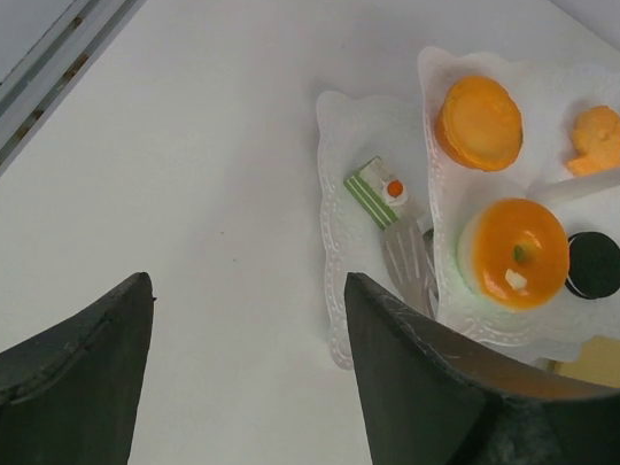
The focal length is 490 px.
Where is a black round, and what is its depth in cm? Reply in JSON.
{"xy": [597, 265], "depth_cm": 33.0}
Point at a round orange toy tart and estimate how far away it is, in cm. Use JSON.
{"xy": [513, 245], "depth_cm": 29.3}
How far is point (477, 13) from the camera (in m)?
0.538
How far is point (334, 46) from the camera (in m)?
0.487
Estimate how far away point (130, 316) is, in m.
0.119
